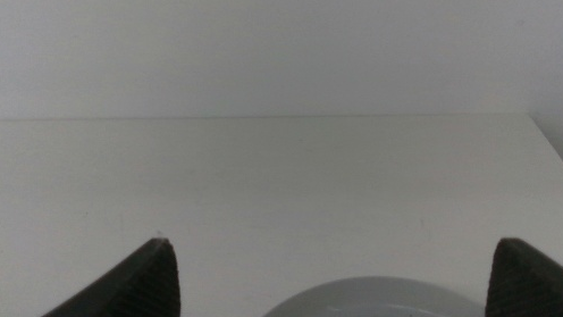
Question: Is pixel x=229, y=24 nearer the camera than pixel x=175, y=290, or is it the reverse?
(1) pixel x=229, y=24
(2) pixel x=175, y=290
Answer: 2

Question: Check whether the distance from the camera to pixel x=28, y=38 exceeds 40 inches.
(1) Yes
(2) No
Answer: 2

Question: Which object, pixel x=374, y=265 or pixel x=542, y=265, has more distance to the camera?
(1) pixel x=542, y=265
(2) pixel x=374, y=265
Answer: 2

